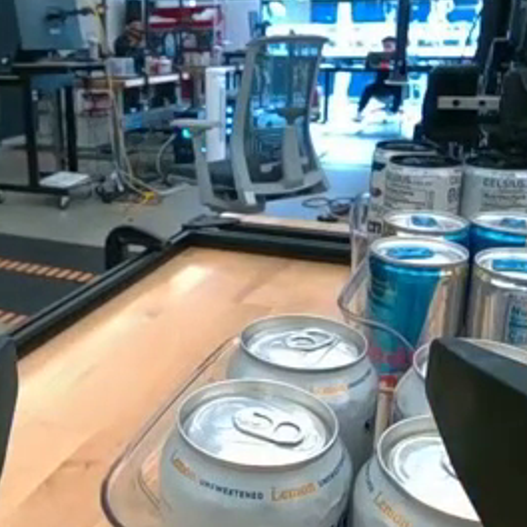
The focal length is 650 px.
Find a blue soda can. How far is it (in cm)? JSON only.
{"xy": [416, 294], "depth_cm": 34.4}
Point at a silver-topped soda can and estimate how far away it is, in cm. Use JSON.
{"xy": [304, 352], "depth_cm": 26.4}
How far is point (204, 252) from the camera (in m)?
0.796
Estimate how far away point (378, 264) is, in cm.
35.3
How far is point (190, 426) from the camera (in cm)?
21.8
